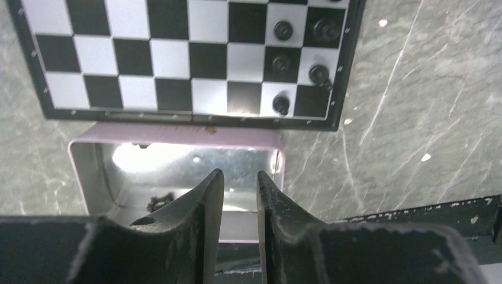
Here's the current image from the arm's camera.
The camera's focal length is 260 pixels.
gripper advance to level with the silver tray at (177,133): 75 millimetres
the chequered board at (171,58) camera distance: 219 millimetres
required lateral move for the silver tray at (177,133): left
